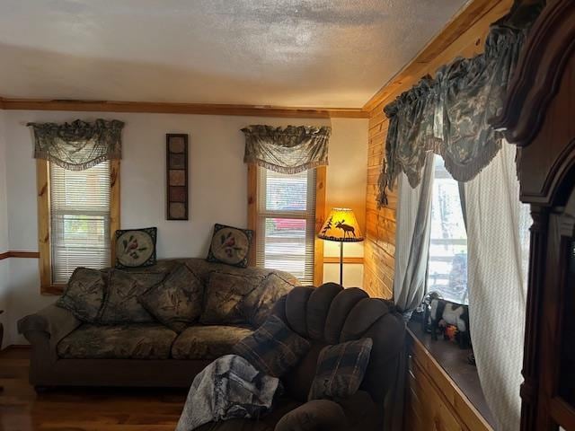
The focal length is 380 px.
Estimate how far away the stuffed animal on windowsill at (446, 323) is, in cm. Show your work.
Endpoints: (428, 293), (470, 347)
True span ~ 39.3 cm
Apparent span = sqrt((470 - 428)**2 + (347 - 293)**2) = 68 px
Depth = focal length * true span / apparent span = 380 * 39.3 / 68 = 219.6 cm
